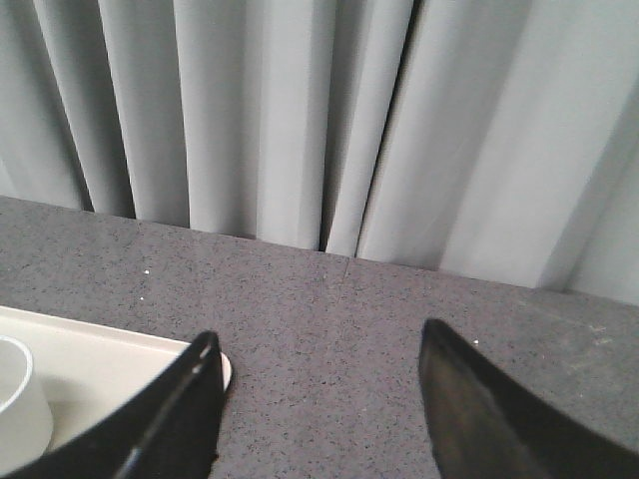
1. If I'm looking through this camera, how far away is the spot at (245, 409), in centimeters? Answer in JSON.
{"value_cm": 46.9}
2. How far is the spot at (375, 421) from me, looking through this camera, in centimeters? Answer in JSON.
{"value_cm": 46.8}
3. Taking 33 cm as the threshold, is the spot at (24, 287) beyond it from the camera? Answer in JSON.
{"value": true}
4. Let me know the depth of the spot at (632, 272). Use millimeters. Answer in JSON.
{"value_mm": 625}
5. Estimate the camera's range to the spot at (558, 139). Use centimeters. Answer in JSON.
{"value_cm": 53.8}
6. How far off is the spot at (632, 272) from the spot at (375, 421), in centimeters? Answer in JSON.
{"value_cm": 39.7}
